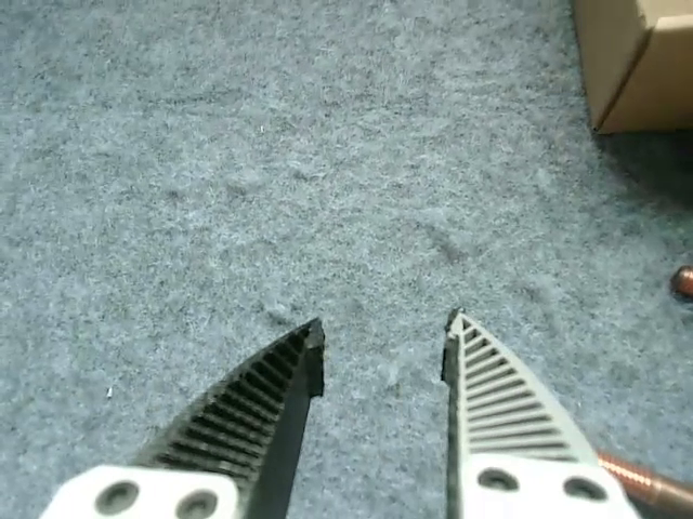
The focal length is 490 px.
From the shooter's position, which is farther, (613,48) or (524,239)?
(524,239)

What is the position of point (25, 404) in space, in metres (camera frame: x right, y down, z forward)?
(-0.121, 0.055, 0.184)

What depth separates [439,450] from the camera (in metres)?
0.153

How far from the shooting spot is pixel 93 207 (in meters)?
0.205

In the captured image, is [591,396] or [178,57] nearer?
[591,396]

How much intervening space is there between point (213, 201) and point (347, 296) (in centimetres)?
6.8

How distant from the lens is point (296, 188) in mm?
189

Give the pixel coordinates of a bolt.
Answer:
[649,486]

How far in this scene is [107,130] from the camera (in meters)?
0.215

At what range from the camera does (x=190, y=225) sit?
0.193 m

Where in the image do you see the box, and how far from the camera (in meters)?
(640,54), 0.131 meters

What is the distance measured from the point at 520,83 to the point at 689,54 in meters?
0.061

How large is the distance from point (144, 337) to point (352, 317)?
0.079 m

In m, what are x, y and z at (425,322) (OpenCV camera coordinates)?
(0.027, 0.022, 0.165)

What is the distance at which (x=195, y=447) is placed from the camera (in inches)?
3.41

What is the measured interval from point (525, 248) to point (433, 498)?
85mm

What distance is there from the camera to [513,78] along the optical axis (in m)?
0.185

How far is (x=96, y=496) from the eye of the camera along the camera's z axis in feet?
0.236
